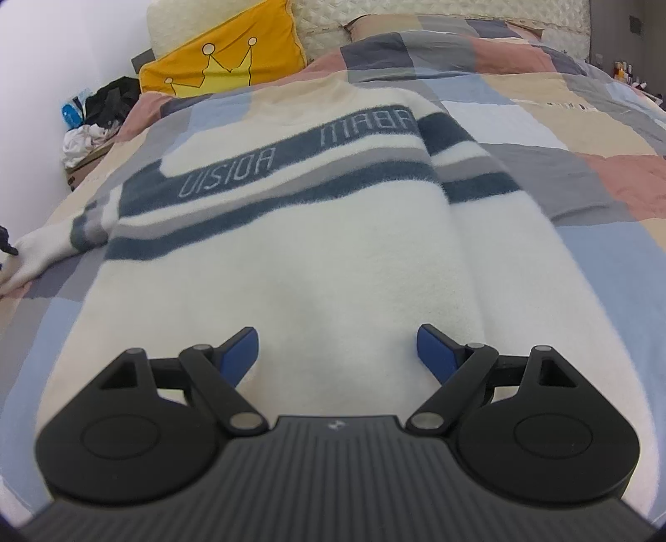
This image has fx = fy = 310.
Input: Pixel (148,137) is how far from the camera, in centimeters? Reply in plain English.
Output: The distance from the camera to pixel (148,137) is 68.1cm.
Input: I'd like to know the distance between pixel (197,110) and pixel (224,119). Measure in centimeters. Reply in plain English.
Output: In the real scene, pixel (197,110) and pixel (224,119) are separated by 14.7cm, point to point.
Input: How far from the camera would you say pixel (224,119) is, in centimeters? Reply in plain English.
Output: The distance from the camera to pixel (224,119) is 62.2cm.
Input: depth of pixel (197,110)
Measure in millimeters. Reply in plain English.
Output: From where the picture was taken, pixel (197,110) is about 685mm away.
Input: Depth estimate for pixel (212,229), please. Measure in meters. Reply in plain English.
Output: The estimated depth of pixel (212,229) from the camera is 0.273m.
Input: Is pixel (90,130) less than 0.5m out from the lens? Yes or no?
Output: no
